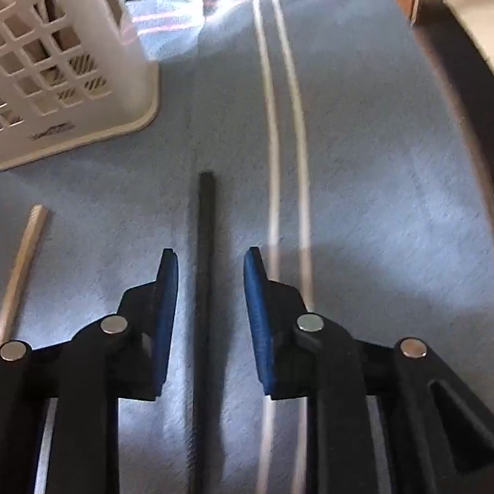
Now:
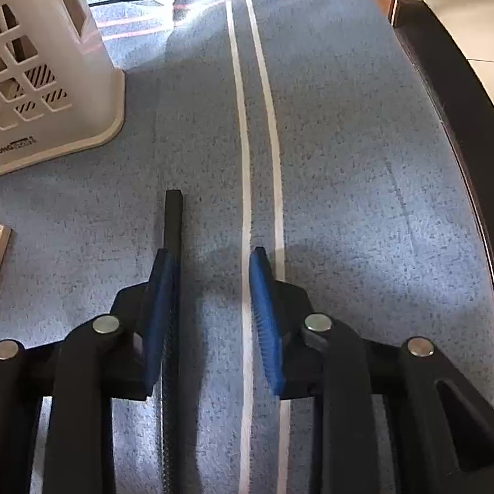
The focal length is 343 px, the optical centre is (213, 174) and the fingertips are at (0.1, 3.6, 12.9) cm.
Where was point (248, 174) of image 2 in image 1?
[276, 158]
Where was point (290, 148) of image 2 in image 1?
[316, 134]
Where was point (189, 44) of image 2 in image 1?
[221, 38]
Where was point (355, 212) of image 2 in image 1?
[375, 193]
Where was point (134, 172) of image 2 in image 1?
[169, 154]
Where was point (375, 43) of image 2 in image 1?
[396, 39]
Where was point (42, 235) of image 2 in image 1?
[79, 214]
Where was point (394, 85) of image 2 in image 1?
[412, 77]
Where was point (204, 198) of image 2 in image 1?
[235, 178]
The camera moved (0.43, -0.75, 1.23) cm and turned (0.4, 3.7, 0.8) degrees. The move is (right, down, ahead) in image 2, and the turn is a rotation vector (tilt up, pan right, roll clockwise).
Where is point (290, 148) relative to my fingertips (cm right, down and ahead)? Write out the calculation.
Same point in image 1: (316, 134)
Lens distortion: too large to triangulate
Estimated depth ≈ 15.4 cm
Right of the camera = (x - centre x) * depth / focal length = (290 - 213) * 15.4 / 343 = 3.5 cm
Down from the camera = (y - centre y) * depth / focal length = (148 - 174) * 15.4 / 343 = -1.2 cm
From the fingertips = (right, down, depth) - fingertips = (3.5, -1.2, 15.4) - (0.1, 3.6, 12.9) = (3.4, -4.8, 2.5) cm
Between the fingers? no
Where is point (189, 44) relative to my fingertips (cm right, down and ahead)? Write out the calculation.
Same point in image 1: (221, 38)
Lens distortion: small
Corrected for the turn = (221, 38) rotated by (-0.4, -3.7, -0.8) degrees = (197, 41)
Parallax in x = 197 - 189 = 8 px, too small to triangulate
Estimated depth ≈ 20.4 cm
Right of the camera ≈ -1.5 cm
Down from the camera ≈ -8.1 cm
From the fingertips = (right, down, depth) - fingertips = (-1.5, -8.1, 20.4) - (0.1, 3.6, 12.9) = (-1.6, -11.7, 7.5) cm
Between the fingers? no
